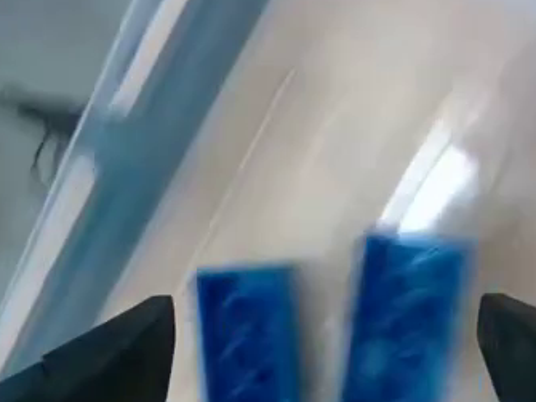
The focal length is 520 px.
Left or right: where is the blue block at (247, 297) relative to the jaws? Answer in JSON.
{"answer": "left"}
how far do I still have to push forward to be even with the blue block at (247, 297)
Answer in m. Answer in JSON.
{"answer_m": 0.062}
